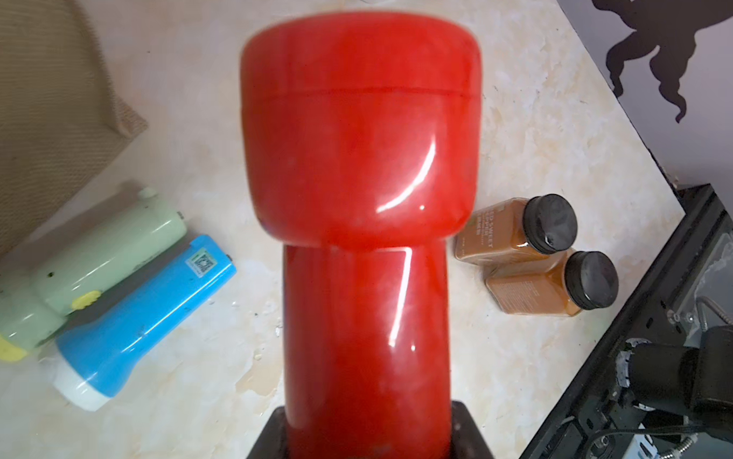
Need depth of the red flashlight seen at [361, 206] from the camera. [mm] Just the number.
52

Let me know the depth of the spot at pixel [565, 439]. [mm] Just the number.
376

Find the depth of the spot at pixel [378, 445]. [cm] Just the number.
6.3

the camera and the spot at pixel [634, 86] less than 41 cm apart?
no

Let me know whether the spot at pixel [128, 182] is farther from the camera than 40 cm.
no

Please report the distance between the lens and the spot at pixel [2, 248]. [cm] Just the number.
23.1

